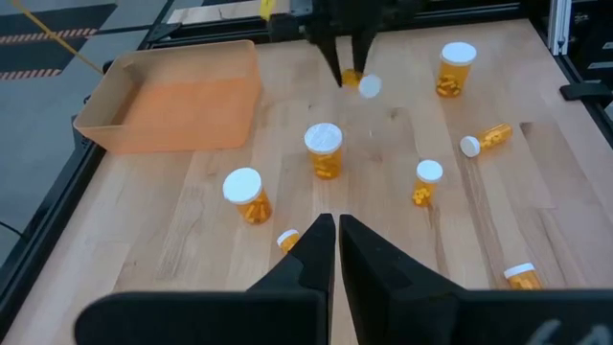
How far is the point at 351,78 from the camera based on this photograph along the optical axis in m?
0.401

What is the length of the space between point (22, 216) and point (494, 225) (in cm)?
205.1

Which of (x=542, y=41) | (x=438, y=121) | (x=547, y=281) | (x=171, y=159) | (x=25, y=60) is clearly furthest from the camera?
(x=25, y=60)

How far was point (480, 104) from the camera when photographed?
44.9 cm

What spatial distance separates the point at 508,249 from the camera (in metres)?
0.329

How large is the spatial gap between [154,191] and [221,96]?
201mm

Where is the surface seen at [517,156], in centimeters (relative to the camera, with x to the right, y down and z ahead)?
(26.6, -2.4, 39.2)

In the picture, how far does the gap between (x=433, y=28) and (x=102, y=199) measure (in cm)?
62.5

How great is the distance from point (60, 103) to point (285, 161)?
232.5 cm

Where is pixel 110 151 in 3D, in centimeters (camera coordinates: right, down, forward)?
(-31.6, -3.7, 48.9)

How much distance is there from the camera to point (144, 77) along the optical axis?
575mm

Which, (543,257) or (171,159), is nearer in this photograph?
(543,257)

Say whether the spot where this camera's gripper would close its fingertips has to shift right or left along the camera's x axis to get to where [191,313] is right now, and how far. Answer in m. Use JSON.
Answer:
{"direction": "left", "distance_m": 0.024}

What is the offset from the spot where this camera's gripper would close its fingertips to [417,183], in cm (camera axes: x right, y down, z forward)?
(11.2, -1.0, 24.0)

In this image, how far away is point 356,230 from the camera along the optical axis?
3.58 inches

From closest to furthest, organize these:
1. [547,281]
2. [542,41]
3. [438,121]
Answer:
[547,281] < [438,121] < [542,41]

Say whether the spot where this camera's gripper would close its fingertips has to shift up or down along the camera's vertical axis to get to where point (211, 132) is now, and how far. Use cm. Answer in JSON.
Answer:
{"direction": "up", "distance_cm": 8.0}

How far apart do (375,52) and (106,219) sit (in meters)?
0.504

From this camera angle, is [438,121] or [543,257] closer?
[543,257]

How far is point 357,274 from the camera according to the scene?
0.262 ft

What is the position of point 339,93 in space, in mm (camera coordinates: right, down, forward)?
(49, -133, 504)

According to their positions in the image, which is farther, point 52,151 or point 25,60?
point 25,60

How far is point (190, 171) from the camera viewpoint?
1.489 feet

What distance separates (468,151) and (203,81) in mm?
460

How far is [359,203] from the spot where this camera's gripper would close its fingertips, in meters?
0.282

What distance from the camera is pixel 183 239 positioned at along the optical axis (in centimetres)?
39.2

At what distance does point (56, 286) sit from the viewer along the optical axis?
37.8 cm
